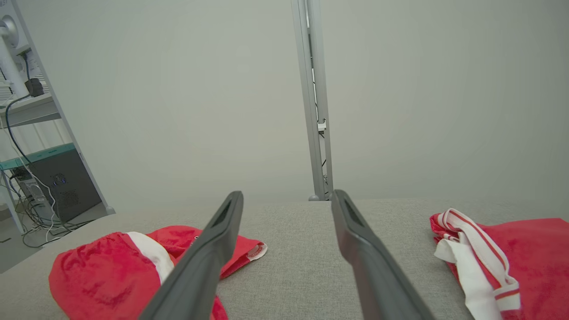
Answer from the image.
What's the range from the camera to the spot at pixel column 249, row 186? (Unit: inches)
About 32.3 inches from the camera.
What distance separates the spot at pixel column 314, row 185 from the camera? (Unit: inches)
30.5 inches.
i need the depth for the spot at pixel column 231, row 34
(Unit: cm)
About 65.7 centimetres.
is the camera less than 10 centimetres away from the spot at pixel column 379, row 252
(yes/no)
yes
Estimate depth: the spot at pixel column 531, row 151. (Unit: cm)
Roughly 60.0 centimetres.
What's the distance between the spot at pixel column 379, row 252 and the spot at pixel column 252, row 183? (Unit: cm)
Around 75.9 centimetres, point to point.
